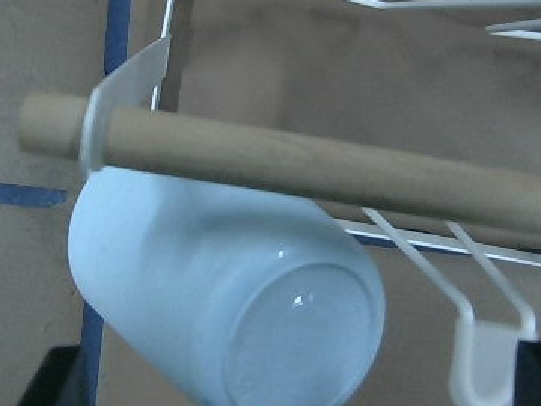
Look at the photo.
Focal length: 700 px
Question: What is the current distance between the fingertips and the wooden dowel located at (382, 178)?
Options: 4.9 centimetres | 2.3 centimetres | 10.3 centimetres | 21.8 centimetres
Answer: 4.9 centimetres

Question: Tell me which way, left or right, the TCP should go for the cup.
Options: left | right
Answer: left

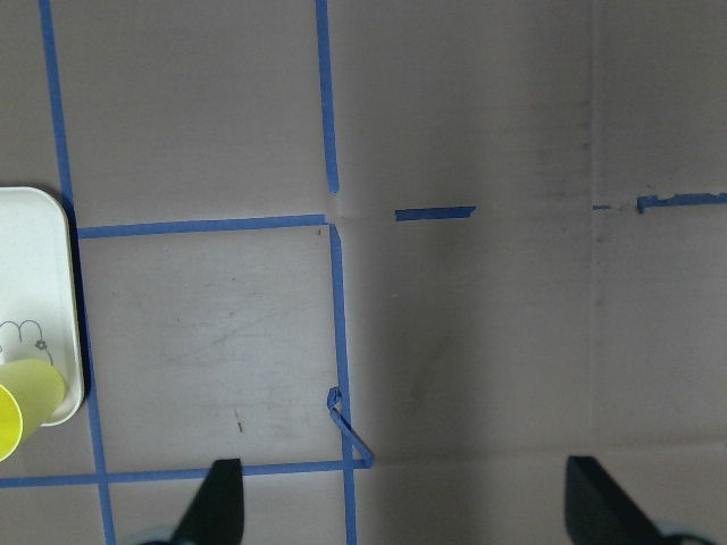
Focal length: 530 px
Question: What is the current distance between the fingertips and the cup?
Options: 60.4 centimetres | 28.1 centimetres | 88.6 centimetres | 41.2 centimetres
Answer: 41.2 centimetres

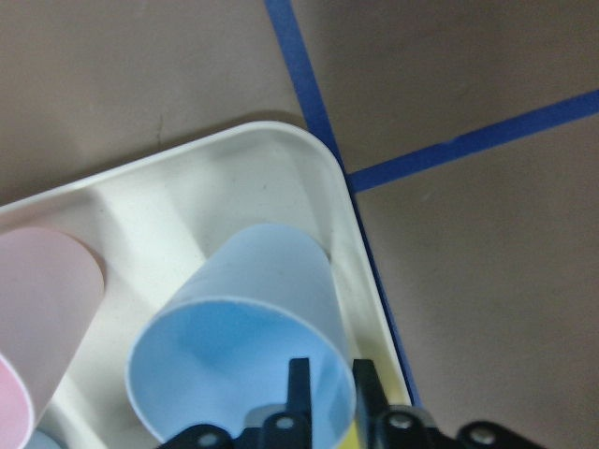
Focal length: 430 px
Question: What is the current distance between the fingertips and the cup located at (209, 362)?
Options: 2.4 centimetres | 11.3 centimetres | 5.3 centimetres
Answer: 5.3 centimetres

